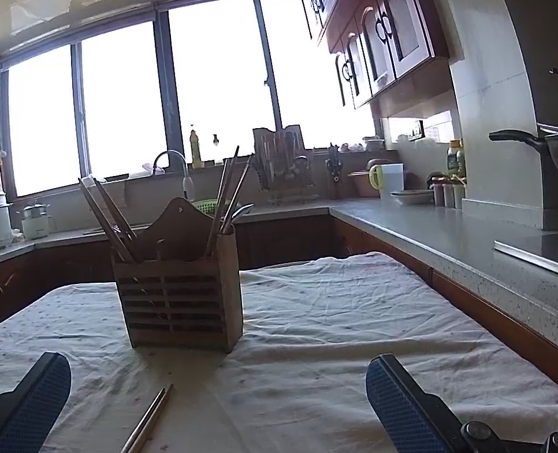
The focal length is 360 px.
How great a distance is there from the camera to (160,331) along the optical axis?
16.01 inches

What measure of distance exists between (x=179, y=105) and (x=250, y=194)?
776 millimetres

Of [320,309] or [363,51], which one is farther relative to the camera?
[363,51]

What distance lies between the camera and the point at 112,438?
232 millimetres

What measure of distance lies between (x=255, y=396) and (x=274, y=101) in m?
2.068

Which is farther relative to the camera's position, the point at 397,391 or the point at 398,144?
the point at 398,144

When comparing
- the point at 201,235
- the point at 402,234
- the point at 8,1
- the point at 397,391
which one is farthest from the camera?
the point at 8,1

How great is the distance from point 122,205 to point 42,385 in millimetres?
2076

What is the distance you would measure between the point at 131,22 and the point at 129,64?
0.321 metres

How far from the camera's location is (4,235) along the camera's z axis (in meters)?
1.414

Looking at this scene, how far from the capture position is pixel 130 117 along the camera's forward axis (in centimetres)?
212.1

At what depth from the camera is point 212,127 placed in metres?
2.143

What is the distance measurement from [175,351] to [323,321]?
0.194 m

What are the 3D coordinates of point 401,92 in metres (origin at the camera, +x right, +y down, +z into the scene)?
(0.539, -0.568, 1.385)

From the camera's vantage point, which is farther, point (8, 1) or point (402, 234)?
point (8, 1)

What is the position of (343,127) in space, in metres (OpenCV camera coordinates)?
(0.417, -0.617, 2.164)

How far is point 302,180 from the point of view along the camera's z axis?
1837mm

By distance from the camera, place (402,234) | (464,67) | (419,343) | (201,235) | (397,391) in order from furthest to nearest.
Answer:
(464,67)
(402,234)
(201,235)
(419,343)
(397,391)

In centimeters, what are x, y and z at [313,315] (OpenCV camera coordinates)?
(5.0, 12.2, 48.2)

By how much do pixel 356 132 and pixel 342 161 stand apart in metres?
0.442

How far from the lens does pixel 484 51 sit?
0.703 metres

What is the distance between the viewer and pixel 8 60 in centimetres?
193.3

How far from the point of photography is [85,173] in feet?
6.924
